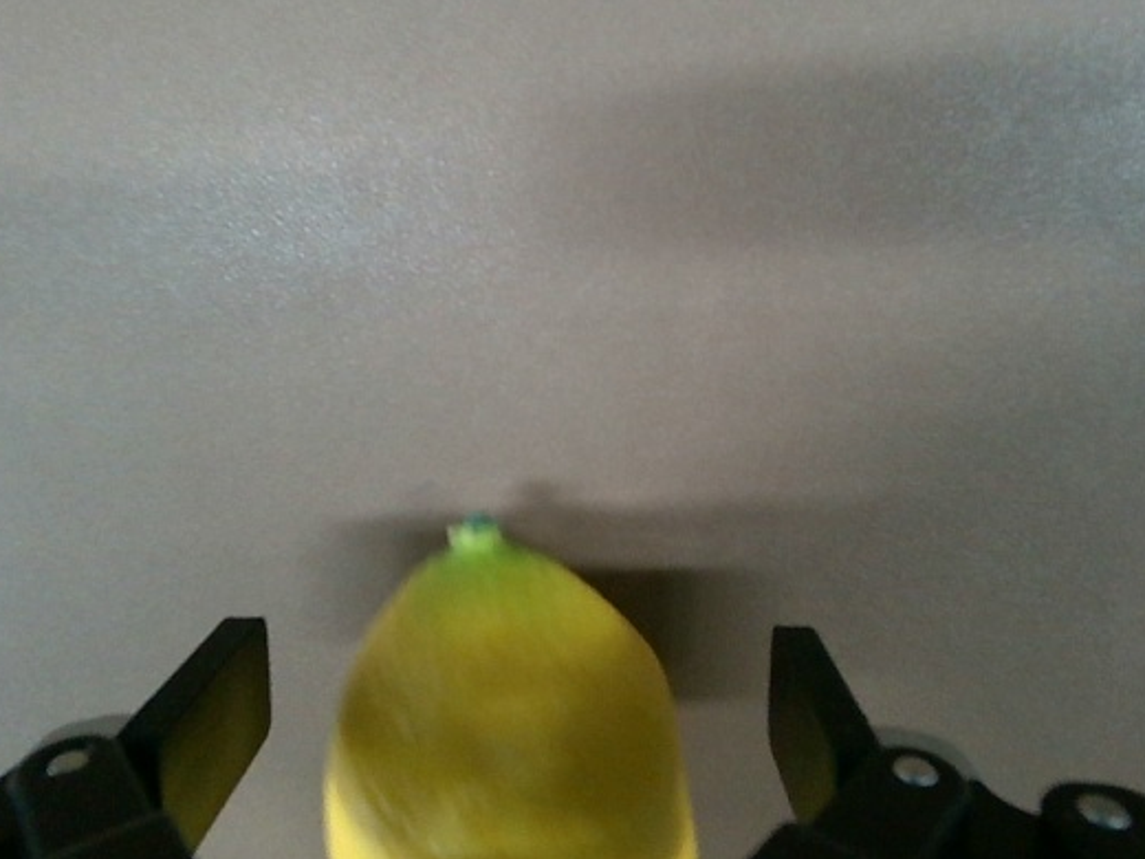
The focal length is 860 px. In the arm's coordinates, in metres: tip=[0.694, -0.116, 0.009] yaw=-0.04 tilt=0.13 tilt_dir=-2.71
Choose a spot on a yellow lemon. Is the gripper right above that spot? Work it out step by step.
Yellow lemon: pixel (503, 756)
Where the gripper would land: (521, 667)
Error right in the picture: about 0.004 m
Error up in the picture: about 0.005 m, after correcting for the viewing angle (in raw pixels, the point is below the landing spot)
Picture right, in the arm's axes = (cos(yaw), sin(yaw)) = (cos(-0.04), sin(-0.04)) = (0.999, -0.040)
Picture up, in the arm's axes = (-sin(yaw), cos(yaw)) = (0.040, 0.999)
Move = error right * picture right + error up * picture up = 0.004 * (0.999, -0.040) + 0.005 * (0.040, 0.999) = (0.004, 0.005) m
Target = tip + move = (0.694, -0.116) + (0.004, 0.005) = (0.698, -0.111) m
Distance to move = sqrt(0.004^2 + 0.005^2) = 0.006 m
Lined up (within 0.02 m)? 0.006 < 0.02, so yes
